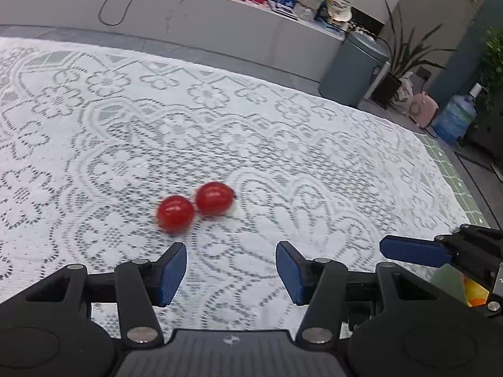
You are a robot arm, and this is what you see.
Prompt: How far does the camera sit from the red tomato located at (x=214, y=198)? I need it in cm.
Response: 25.9

Prompt: Tell me the distance between the camera and the grey bin located at (x=360, y=57). I need it in cm.
Response: 131.0

Prompt: The red tomato located at (x=214, y=198) width? I need it in cm.
Response: 3.2

